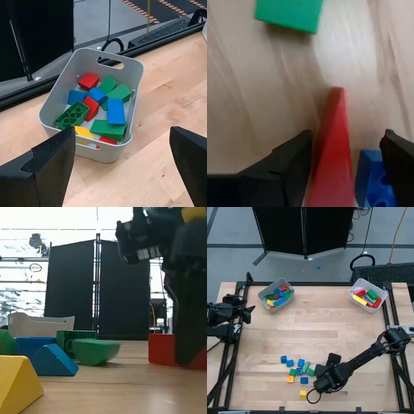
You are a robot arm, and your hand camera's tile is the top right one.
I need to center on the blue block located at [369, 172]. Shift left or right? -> Right
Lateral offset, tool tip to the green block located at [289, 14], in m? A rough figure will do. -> 0.03 metres left
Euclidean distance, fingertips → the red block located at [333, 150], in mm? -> 21 millimetres
